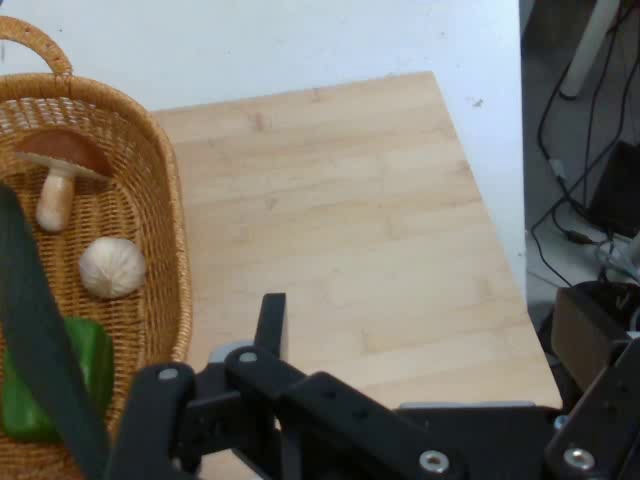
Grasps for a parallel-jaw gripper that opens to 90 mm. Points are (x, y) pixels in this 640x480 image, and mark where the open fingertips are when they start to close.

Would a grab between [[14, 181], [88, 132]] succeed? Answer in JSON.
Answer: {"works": true}

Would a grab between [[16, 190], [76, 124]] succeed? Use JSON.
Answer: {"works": true}

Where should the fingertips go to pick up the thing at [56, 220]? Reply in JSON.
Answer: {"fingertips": [[73, 125], [92, 199]]}

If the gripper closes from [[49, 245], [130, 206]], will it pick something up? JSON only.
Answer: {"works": false, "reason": "misses"}

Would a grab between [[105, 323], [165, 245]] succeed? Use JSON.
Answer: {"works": false, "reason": "slips"}

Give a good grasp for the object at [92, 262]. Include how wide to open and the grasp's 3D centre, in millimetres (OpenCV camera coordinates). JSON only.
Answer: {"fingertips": [[74, 297], [157, 253]], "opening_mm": 71, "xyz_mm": [-163, 28, 486]}

